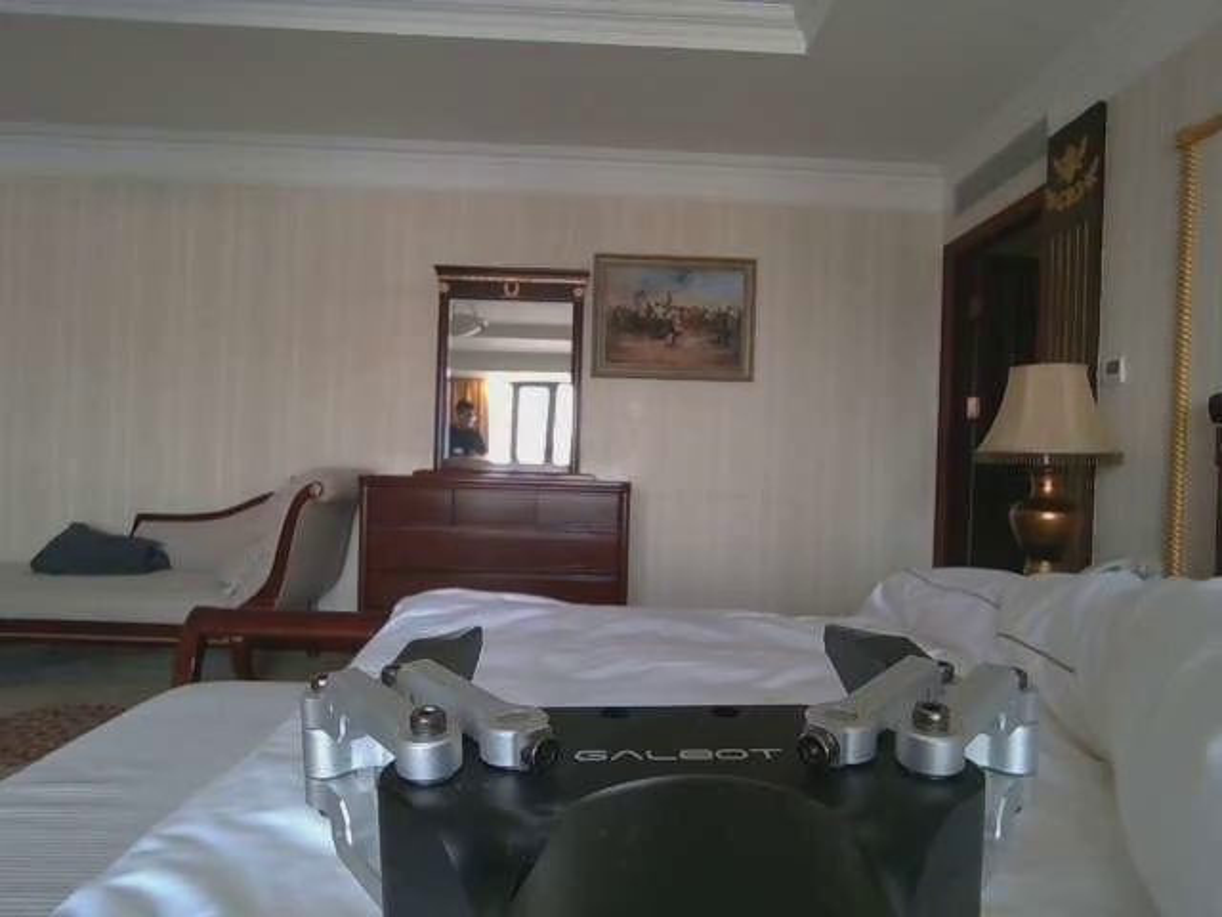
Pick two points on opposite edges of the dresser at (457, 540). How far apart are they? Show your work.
Physical size ≈ 113.6 cm
Endpoints: (361, 540), (627, 540)
Size in pixels = 627 - 361 = 266 px
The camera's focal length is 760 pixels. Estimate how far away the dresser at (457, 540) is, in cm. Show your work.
Distance from the camera = focal length × physical size / size in pixels = 760 × 113.6 / 266 = 324.6 cm
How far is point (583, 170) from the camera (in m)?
3.723
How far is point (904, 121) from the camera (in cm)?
331.3
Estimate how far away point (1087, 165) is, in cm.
264.3
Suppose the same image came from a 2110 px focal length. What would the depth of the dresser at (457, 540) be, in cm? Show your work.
Distance from the camera = focal length × physical size / size in pixels = 2110 × 113.6 / 266 = 901.1 cm
